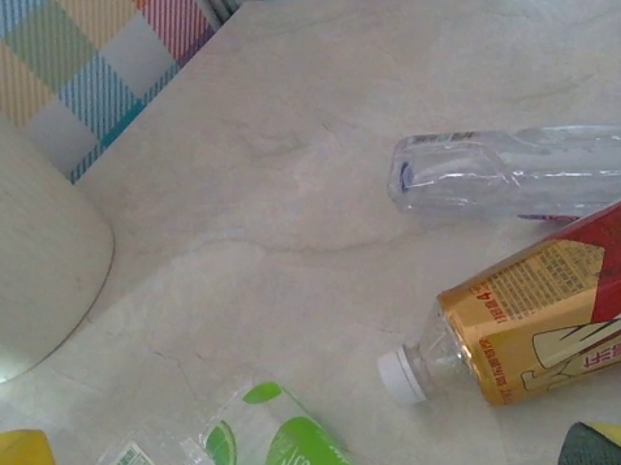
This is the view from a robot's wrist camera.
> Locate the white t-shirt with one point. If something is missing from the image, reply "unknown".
unknown
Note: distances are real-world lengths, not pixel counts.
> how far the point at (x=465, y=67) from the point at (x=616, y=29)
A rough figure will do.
12 cm
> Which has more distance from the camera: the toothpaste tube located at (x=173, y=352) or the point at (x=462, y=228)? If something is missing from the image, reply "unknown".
unknown
